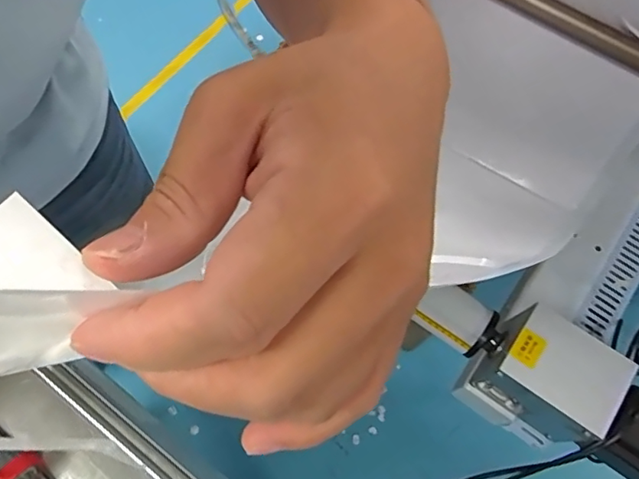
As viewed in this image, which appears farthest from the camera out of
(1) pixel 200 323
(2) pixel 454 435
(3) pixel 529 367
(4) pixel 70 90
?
(2) pixel 454 435

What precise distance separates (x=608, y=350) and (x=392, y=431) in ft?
1.992

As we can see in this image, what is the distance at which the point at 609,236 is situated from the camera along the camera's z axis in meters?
0.852

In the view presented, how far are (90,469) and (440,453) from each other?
2.842ft

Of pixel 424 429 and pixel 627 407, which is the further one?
pixel 424 429

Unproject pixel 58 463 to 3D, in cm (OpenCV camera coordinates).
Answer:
(-21.3, 18.2, 41.5)

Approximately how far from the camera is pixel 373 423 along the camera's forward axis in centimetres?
116.5

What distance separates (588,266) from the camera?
32.80 inches

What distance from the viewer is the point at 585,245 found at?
0.843 metres

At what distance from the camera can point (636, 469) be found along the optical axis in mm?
656

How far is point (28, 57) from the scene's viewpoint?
28.2 centimetres

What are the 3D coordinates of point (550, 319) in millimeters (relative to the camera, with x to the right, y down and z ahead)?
(286, 99, 678)

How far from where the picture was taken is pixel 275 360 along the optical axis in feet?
0.382

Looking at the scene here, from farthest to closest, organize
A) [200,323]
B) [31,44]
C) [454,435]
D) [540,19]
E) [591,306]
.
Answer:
[454,435]
[591,306]
[540,19]
[31,44]
[200,323]

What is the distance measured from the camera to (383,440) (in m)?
1.157

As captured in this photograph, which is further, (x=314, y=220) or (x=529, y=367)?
(x=529, y=367)

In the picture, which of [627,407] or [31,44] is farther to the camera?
[627,407]

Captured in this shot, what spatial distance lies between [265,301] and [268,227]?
15 mm

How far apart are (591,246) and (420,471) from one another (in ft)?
1.918

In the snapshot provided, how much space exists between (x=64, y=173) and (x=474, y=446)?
962 mm

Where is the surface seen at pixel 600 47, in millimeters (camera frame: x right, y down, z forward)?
(260, -179, 511)

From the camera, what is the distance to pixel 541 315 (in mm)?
679

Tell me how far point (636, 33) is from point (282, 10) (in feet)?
1.292
